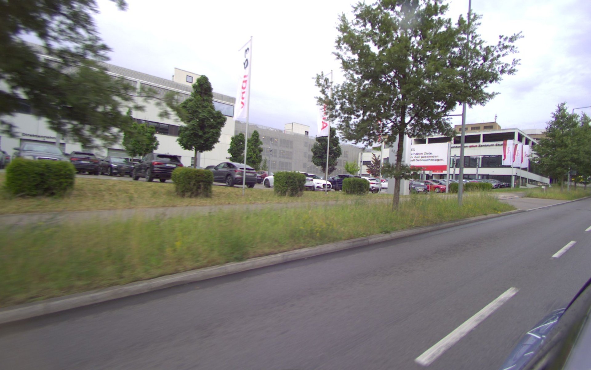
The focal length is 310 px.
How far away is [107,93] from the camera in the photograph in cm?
484

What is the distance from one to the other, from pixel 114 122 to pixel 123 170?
20925mm

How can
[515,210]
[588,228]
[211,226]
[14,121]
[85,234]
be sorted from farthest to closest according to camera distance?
[515,210] > [588,228] > [211,226] > [85,234] > [14,121]

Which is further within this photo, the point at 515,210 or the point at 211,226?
the point at 515,210

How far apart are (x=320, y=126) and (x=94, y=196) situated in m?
13.7

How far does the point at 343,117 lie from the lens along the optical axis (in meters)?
12.3

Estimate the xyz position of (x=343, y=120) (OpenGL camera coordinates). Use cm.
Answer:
(210, 237, -1239)

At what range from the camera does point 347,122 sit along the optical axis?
11253 millimetres

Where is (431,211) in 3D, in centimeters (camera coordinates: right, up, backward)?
(538, -113, -1178)

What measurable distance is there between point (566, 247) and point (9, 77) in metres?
11.4

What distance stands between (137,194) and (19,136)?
778 cm

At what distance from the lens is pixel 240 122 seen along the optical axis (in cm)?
6783

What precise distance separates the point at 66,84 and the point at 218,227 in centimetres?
322

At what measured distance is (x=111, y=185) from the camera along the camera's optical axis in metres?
12.8

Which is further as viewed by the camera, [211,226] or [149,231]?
[211,226]

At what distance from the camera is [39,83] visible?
4.35 metres

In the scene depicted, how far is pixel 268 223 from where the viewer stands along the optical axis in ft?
24.6

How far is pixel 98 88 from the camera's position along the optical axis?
5.02 meters

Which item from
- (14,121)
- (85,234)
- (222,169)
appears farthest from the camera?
(222,169)

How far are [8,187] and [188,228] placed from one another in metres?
7.20

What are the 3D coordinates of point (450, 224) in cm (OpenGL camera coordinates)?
(559, -144, -1075)

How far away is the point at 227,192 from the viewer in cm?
1564

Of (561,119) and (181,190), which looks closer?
(181,190)
